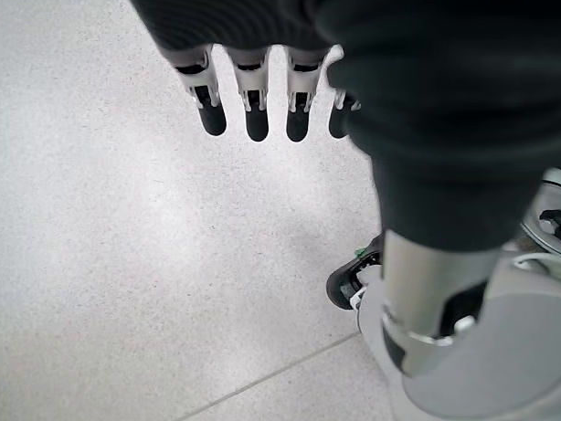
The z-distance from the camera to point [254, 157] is 0.479 meters.
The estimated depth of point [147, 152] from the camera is 0.506 meters.
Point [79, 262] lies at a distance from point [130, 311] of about 0.125 meters.
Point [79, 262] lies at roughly 0.478 meters from the camera.
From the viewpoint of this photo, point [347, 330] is 0.401 meters away.
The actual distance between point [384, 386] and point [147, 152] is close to 0.522 meters.
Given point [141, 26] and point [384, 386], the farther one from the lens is point [141, 26].
